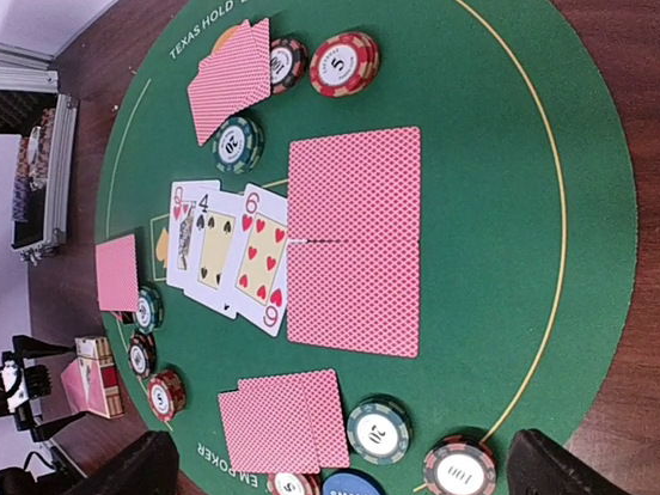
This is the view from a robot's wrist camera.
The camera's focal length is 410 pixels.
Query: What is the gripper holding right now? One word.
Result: Nothing
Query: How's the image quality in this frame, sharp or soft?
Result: It's a bit soft and grainy, but the card faces and chip numbers are still mostly readable.
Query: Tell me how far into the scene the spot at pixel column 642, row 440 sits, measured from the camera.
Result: Roughly 0.143 m.
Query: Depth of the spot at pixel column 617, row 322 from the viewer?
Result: Roughly 0.153 m.
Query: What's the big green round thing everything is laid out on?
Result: It's a poker table top or mat with a green playing surface.
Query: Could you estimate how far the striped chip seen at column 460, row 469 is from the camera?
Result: Roughly 0.184 m.
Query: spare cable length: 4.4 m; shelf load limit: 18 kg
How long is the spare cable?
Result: The spare cable is 4.4 m long.
